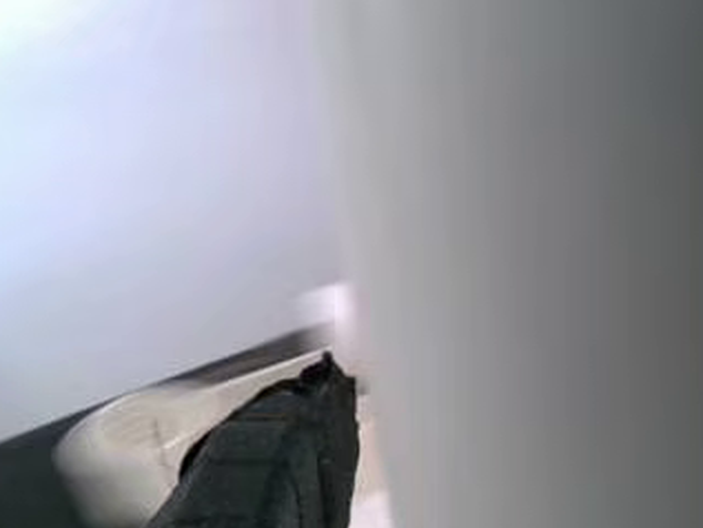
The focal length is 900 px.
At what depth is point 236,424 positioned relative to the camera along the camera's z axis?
0.09 m

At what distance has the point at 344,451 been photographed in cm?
9.6

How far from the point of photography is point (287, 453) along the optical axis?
8.0 cm

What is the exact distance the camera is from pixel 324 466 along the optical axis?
87 millimetres

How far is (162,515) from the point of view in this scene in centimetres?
7.4

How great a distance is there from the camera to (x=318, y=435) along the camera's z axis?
8.6cm

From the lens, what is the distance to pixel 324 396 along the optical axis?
0.307 ft

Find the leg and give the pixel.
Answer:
[699, 307]
